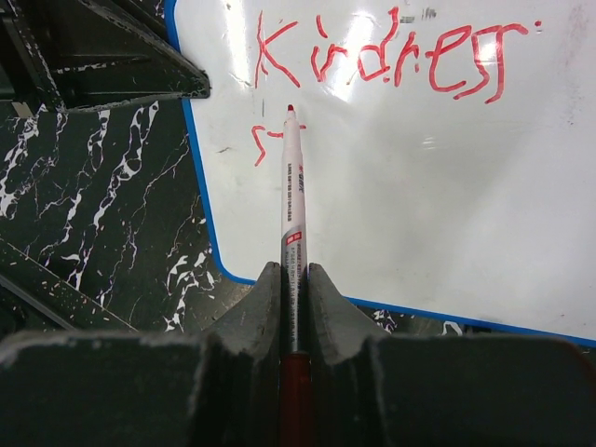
Tell me the distance between the camera and pixel (298, 32).
1) 334 millimeters
2) 185 millimeters
2
What's the distance to pixel (74, 169) from the camera position?
1) 381 millimeters
2) 245 millimeters
1
Guess how far pixel (395, 262) is from the lens.
1) 492 millimeters
2) 246 millimeters
3) 123 millimeters
2
Pixel (395, 262) and pixel (196, 224): distance?
1) 189 millimeters
2) 294 millimeters
3) 458 millimeters
4) 121 millimeters
1
